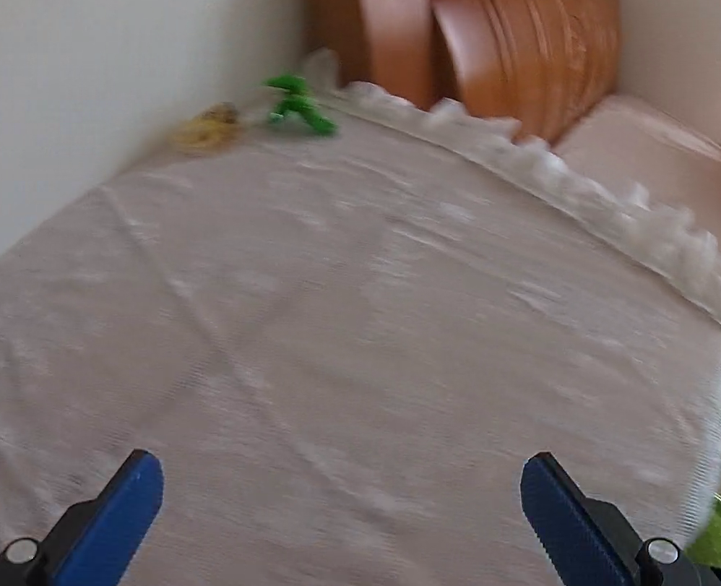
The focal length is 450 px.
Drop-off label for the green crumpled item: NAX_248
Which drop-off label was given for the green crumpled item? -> The green crumpled item's drop-off label is NAX_248.
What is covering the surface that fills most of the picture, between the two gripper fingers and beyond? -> A pale tablecloth
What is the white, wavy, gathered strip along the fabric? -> A ruffled cloth trim
What depth would a depth sensor at the camera report for the green wrapper at pixel (295, 105)? A rough figure will do. -> Roughly 433 millimeters.
Say the depth of the yellowish scrap at pixel (204, 131). A rough figure will do. -> About 434 millimeters from the camera.
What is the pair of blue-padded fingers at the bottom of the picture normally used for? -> Gripping and picking things up
